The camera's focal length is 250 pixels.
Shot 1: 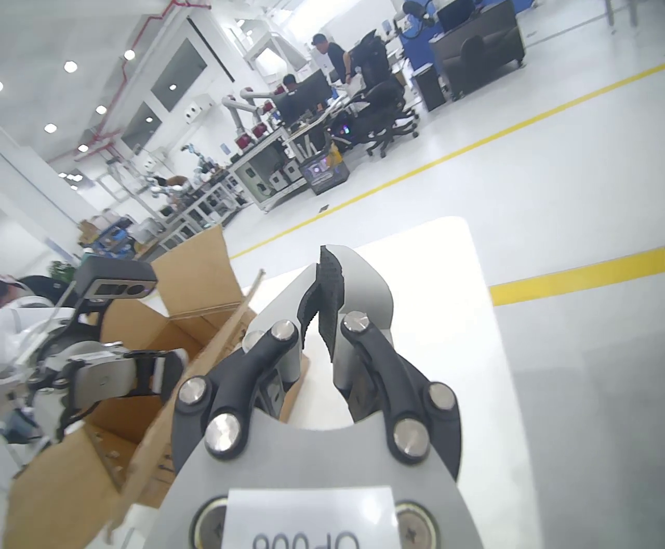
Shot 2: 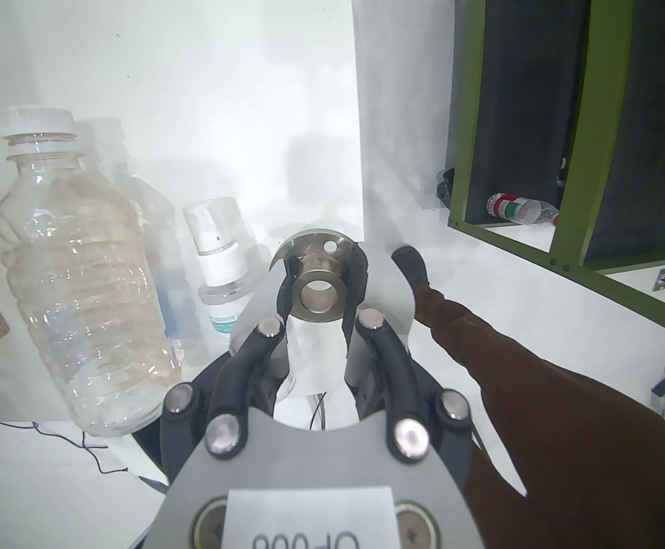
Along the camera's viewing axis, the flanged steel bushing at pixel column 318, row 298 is 0.13 m out.
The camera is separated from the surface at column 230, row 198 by 0.15 m.
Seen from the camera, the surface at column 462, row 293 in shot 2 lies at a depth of 0.92 m.
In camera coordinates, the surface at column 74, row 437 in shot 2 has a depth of 1.05 m.
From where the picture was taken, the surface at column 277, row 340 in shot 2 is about 0.08 m away.
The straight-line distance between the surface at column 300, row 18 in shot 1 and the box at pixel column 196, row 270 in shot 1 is 6.14 m.
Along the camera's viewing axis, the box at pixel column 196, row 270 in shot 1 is 0.43 m out.
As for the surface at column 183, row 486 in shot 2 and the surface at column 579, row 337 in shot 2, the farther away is the surface at column 579, row 337 in shot 2.
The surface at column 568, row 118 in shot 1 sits 1.44 m from the camera.
